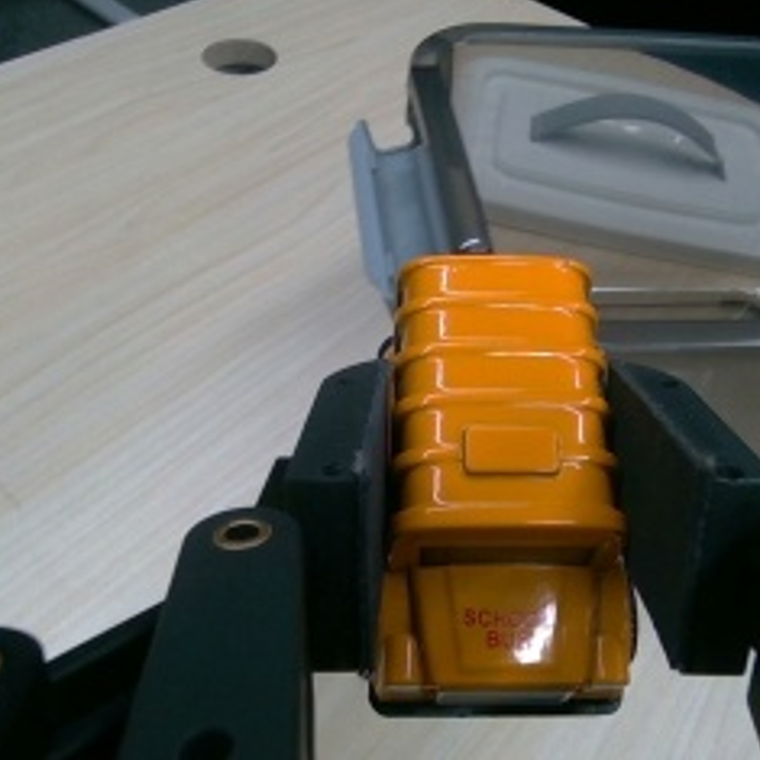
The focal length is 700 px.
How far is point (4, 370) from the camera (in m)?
0.30
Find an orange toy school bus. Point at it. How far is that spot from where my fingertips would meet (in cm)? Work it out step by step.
Where the fingertips would meet: at (496, 418), depth ~ 11.4 cm
Orange toy school bus: at (499, 454), depth ~ 9.2 cm
Forward = object depth - fingertip depth = 9.2 - 11.4 = -2.2 cm
Right of the fingertips ~ -0.1 cm
Down from the fingertips ~ 0.3 cm
Distance = sqrt(forward**2 + right**2 + down**2) = sqrt((-2.2)**2 + (-0.1)**2 + 0.3**2) = 2.2 cm
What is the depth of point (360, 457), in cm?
7.7
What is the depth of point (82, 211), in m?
0.36
